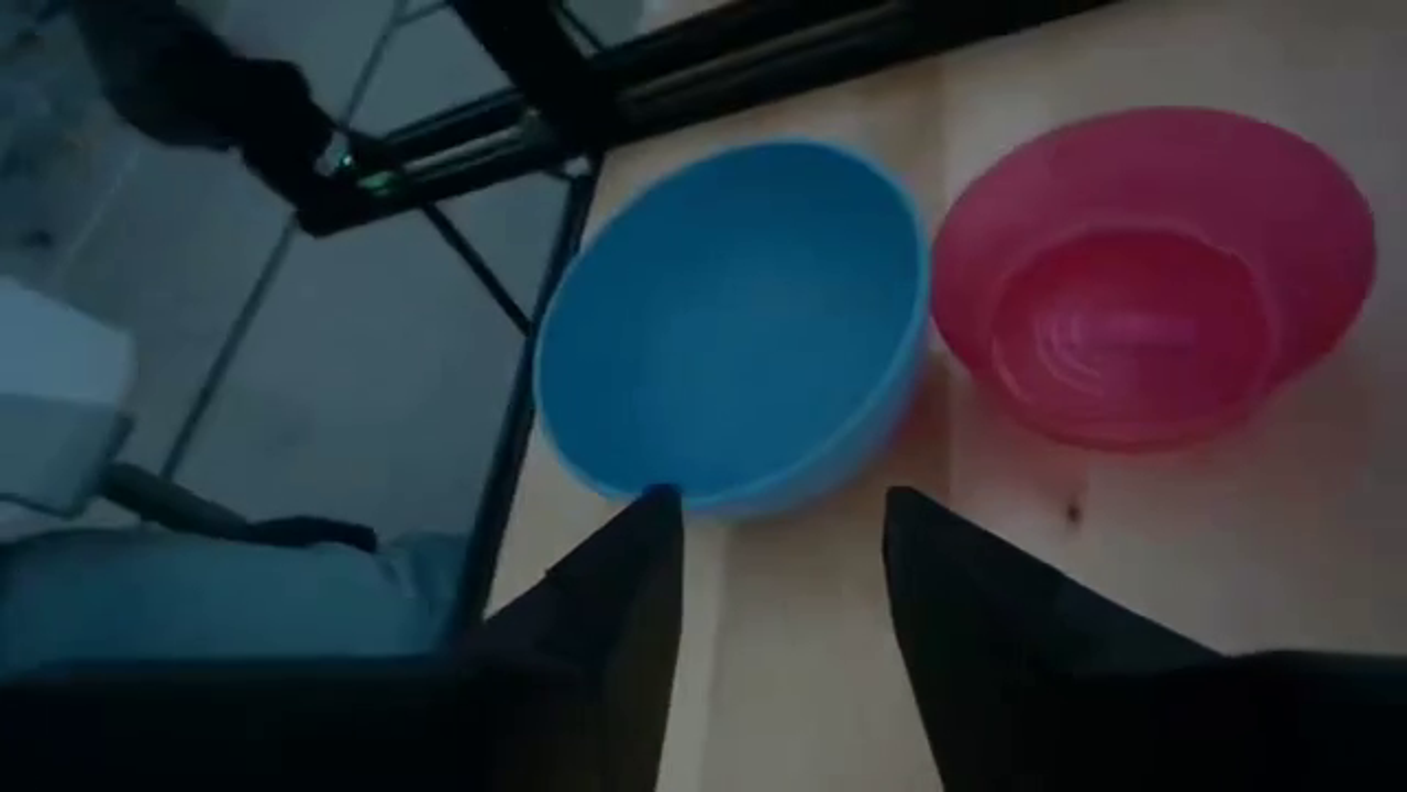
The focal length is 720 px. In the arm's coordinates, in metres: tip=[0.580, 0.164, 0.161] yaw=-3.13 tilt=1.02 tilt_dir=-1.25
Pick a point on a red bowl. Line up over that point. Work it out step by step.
Red bowl: pixel (1144, 273)
Spot straight below the gripper: (962, 706)
Error right in the picture ≈ 0.094 m
Error up in the picture ≈ 0.139 m
Picture right, in the arm's axes = (cos(yaw), sin(yaw)) = (cos(-3.13), sin(-3.13)) = (-1.000, -0.012)
Picture up, in the arm's axes = (-sin(yaw), cos(yaw)) = (0.012, -1.000)
Move = error right × picture right + error up × picture up = 0.094 × (-1.000, -0.012) + 0.139 × (0.012, -1.000) = (-0.092, -0.140) m
New position = tip + move = (0.580, 0.164) + (-0.092, -0.140) = (0.488, 0.024) m
Distance to move = √((-0.092)² + (-0.140)²) = 0.168 m
Lined up to begin with (within 0.02 m)? 0.168 ≥ 0.02, so no
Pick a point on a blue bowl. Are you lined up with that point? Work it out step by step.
Blue bowl: pixel (737, 320)
Spot straight below the gripper: (962, 706)
Error right in the picture ≈ -0.063 m
Error up in the picture ≈ 0.161 m
Picture right, in the arm's axes = (cos(yaw), sin(yaw)) = (cos(-3.13), sin(-3.13)) = (-1.000, -0.012)
Picture up, in the arm's axes = (-sin(yaw), cos(yaw)) = (0.012, -1.000)
Move = error right × picture right + error up × picture up = -0.063 × (-1.000, -0.012) + 0.161 × (0.012, -1.000) = (0.065, -0.160) m
New position = tip + move = (0.580, 0.164) + (0.065, -0.160) = (0.645, 0.004) m
Distance to move = √(0.065² + (-0.160)²) = 0.173 m
Lined up (within 0.02 m)? 0.173 ≥ 0.02, so no
